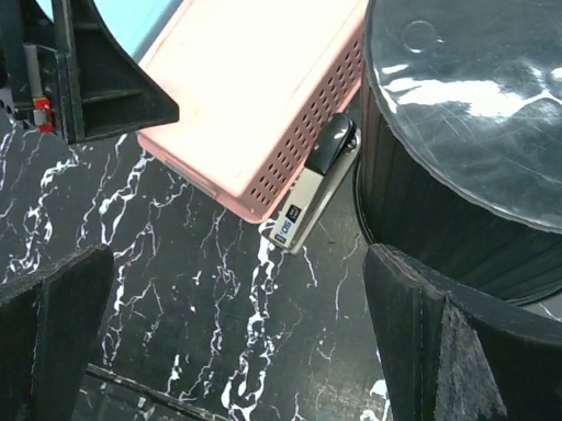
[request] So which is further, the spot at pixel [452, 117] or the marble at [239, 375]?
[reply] the marble at [239, 375]
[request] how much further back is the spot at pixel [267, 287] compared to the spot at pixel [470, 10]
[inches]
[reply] about 10.8 inches
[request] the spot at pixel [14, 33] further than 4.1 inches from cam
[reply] yes
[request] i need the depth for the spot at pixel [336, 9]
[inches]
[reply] about 16.4 inches
